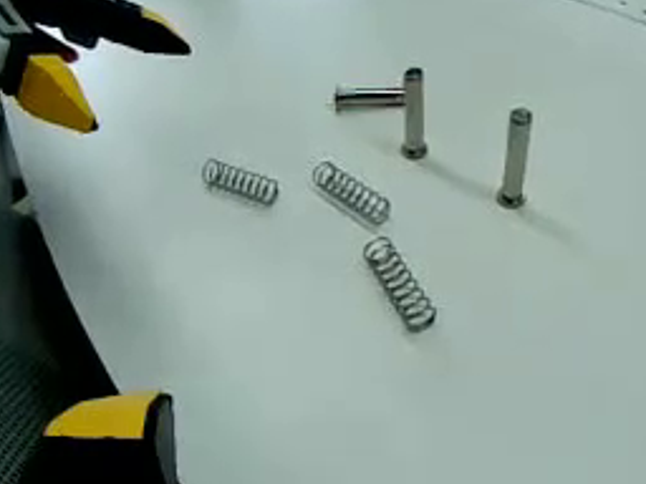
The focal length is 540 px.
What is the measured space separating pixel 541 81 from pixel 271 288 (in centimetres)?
27.2

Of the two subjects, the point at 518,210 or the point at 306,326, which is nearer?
the point at 306,326

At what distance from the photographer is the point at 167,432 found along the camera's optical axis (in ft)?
0.346

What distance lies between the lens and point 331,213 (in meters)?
0.304

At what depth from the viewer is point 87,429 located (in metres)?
0.093

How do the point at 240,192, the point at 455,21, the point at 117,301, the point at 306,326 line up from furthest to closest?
the point at 455,21, the point at 240,192, the point at 117,301, the point at 306,326

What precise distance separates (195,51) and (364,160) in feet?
0.831

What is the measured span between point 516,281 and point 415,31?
0.312m

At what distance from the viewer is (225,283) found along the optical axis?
10.85 inches

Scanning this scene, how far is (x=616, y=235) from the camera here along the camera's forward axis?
0.845ft

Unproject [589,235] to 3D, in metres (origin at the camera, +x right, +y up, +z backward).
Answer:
(0.141, 0.001, -0.261)

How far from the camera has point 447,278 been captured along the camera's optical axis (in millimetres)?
258

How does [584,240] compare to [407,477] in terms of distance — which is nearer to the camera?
[407,477]

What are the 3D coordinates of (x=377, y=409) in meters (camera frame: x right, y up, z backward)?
(0.019, -0.070, -0.214)

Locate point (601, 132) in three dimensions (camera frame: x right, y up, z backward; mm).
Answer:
(190, 73, -324)

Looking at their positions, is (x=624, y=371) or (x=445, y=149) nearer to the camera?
(x=624, y=371)

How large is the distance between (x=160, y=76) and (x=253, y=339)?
308 millimetres

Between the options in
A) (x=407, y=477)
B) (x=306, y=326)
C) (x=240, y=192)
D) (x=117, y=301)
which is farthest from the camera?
(x=240, y=192)

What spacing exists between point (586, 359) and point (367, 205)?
0.472 ft

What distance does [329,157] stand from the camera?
34.2 cm

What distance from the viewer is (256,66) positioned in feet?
1.475

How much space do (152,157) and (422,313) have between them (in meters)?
0.231

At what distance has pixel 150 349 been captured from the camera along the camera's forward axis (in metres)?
0.251
